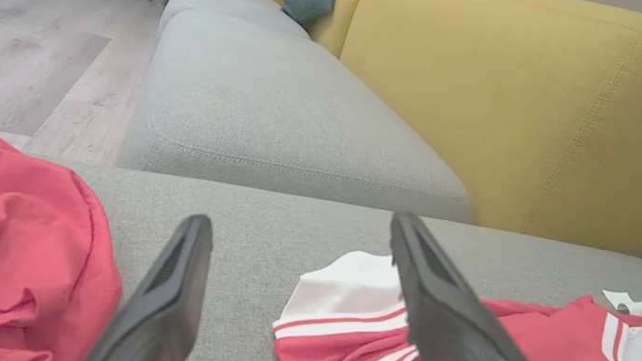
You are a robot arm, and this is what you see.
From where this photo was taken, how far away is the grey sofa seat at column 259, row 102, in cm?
I'd say 74.4 cm.
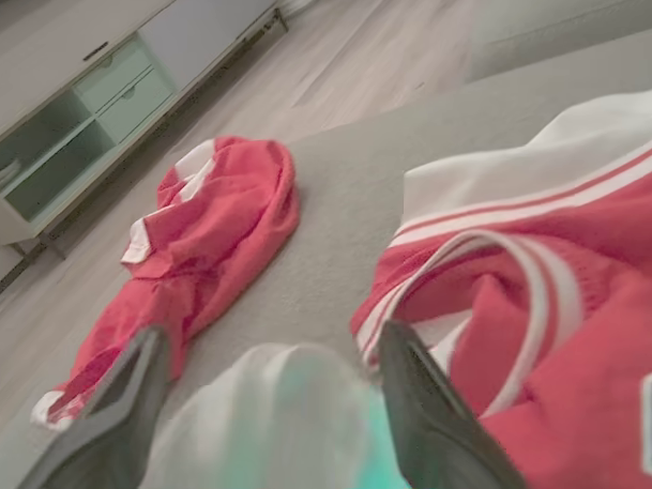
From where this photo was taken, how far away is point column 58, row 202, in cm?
I'd say 203.1 cm.
